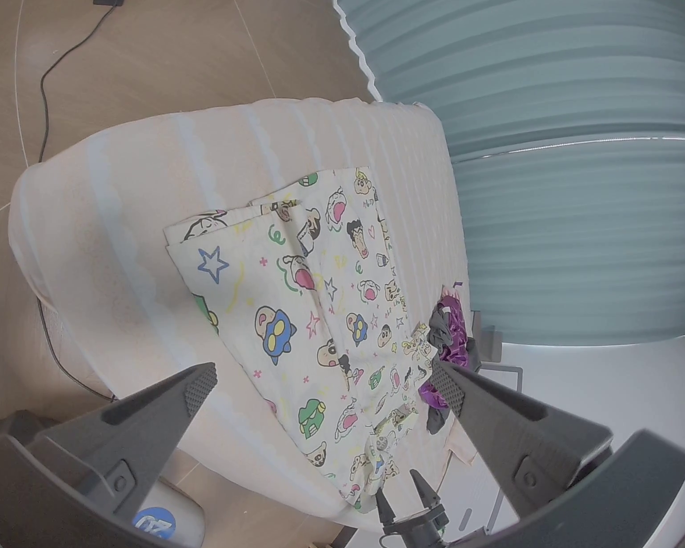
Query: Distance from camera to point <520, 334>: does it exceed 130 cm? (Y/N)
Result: Y
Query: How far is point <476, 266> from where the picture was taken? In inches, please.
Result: About 68.0 in
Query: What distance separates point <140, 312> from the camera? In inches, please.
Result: About 4.7 in
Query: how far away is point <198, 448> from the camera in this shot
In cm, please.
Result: About 14.7 cm
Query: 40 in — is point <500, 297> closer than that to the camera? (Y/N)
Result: N
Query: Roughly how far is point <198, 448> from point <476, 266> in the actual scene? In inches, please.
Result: About 78.4 in
